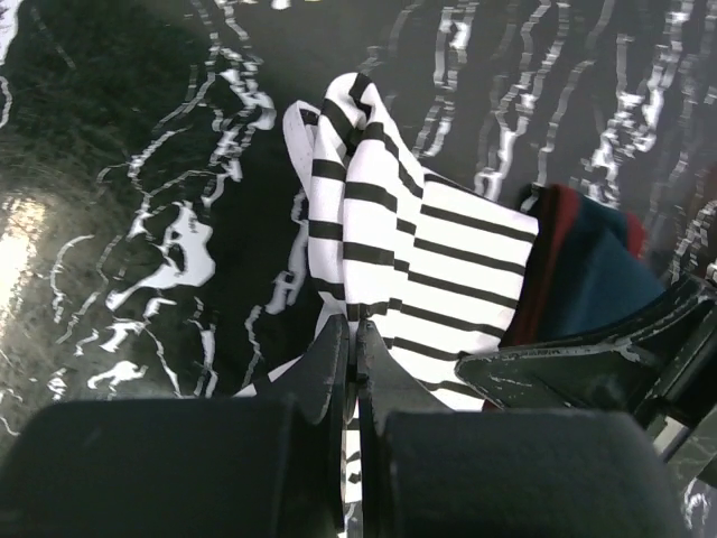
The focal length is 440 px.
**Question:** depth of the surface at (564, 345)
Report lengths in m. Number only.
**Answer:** 0.216

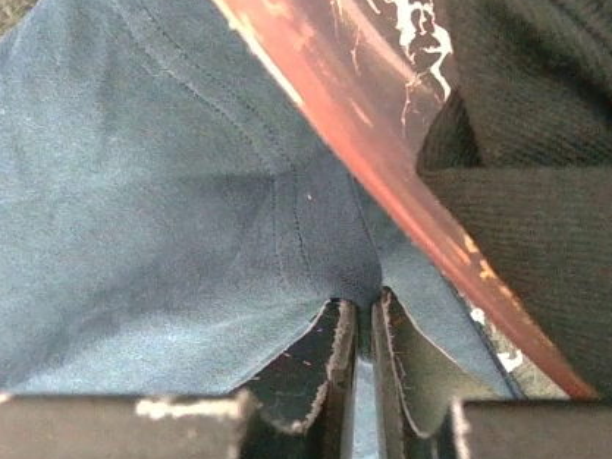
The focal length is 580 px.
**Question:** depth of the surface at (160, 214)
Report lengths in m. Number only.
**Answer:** 0.168

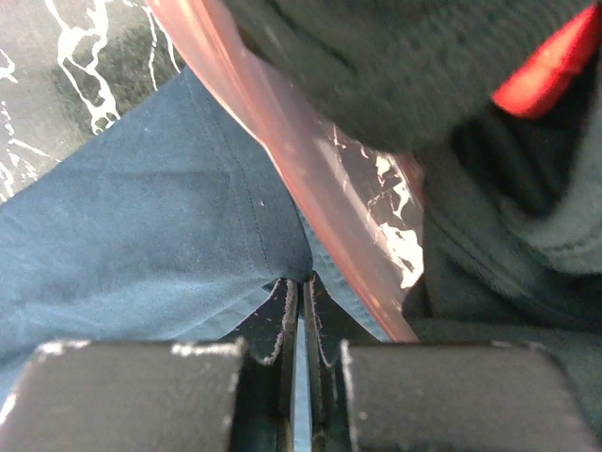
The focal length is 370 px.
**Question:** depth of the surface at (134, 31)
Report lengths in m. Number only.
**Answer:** 0.164

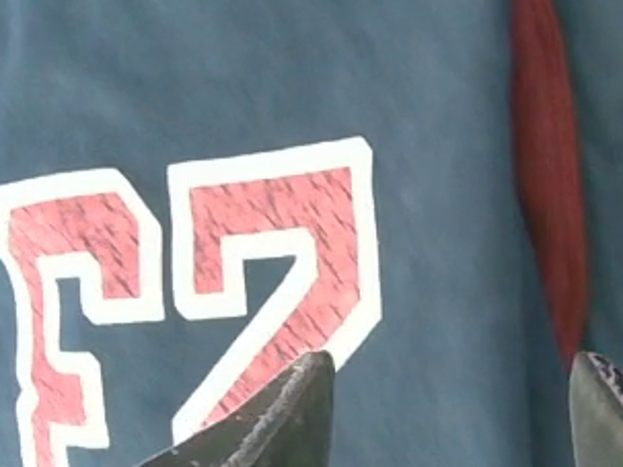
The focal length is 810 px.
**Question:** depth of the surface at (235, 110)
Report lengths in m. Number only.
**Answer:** 0.217

